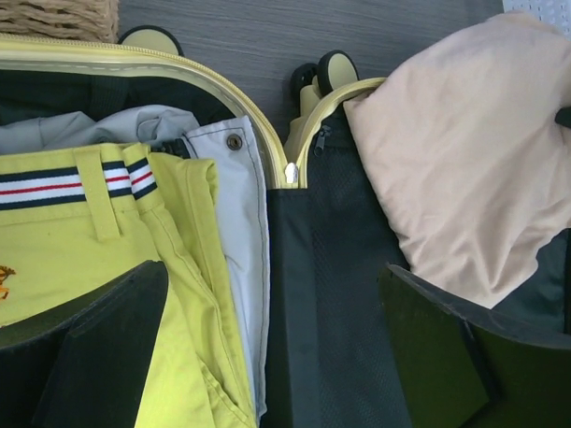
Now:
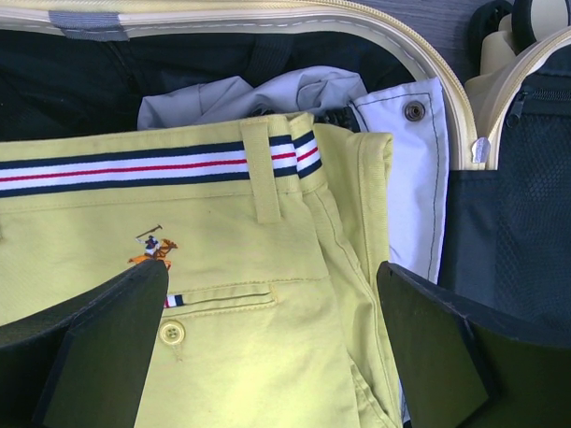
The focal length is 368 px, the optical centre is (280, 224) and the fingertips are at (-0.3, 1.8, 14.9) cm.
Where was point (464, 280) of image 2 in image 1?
[291, 278]
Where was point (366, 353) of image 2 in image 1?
[214, 353]
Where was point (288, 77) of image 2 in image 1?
[127, 113]
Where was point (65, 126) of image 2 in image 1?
out of view
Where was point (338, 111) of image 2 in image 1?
[172, 142]
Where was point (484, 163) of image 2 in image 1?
[296, 183]
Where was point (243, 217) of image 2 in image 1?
[83, 236]
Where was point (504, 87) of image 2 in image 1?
[306, 125]
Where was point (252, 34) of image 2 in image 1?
[87, 75]
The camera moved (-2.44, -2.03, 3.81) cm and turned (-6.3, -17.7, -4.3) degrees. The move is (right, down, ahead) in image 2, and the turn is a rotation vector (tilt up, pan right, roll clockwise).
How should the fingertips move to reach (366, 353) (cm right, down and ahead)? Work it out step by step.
Match in image 1: (214, 353)
Lens distortion: small
With the camera's turn undone = (214, 353) rotated by (6.3, 17.7, 4.3) degrees = (321, 307)
Shift in y = 307 − 353 = -46 px
Pixels from centre = 307 − 224 = 83 px
Depth = (focal length × move down − pixels from centre × move ahead) ÷ shift = (368 × (-2.03) − 83 × 3.81) ÷ (-46) = (-747.04 − 316.23) ÷ (-46) = -1063.27 ÷ (-46) = 23.1 cm
Right of the camera = (x − centre x) × depth ÷ focal length = (366 − 280) × 23.1 ÷ 368 = 5.4 cm
Down from the camera = (y − centre y) × depth ÷ focal length = (353 − 224) × 23.1 ÷ 368 = 8.1 cm
From the fingertips = (right, down, depth) − fingertips = (5.4, 8.1, 23.1) − (-0.3, 1.8, 14.9) = (5.7, 6.3, 8.2) cm
Is that point where the fingertips would close? no
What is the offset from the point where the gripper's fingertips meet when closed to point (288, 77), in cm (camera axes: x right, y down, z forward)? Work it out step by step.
Match in image 1: (127, 113)
Lens distortion: small
With the camera's turn undone = (127, 113) rotated by (6.3, 17.7, 4.3) degrees = (255, 70)
Shift in x = 255 − 288 = -33 px
Pixels from centre = 255 − 280 = -25 px
Depth = (focal length × move right − pixels from centre × move ahead) ÷ shift = (368 × (-2.44) − (-25) × 3.81) ÷ (-33) = (-897.92 − (-95.25)) ÷ (-33) = -802.67 ÷ (-33) = 24.3 cm
Right of the camera = (x − centre x) × depth ÷ focal length = (288 − 280) × 24.3 ÷ 368 = 0.5 cm
Down from the camera = (y − centre y) × depth ÷ focal length = (77 − 224) × 24.3 ÷ 368 = -9.7 cm
From the fingertips = (right, down, depth) − fingertips = (0.5, -9.7, 24.3) − (-0.3, 1.8, 14.9) = (0.8, -11.5, 9.4) cm
Is that point where the fingertips would close? no
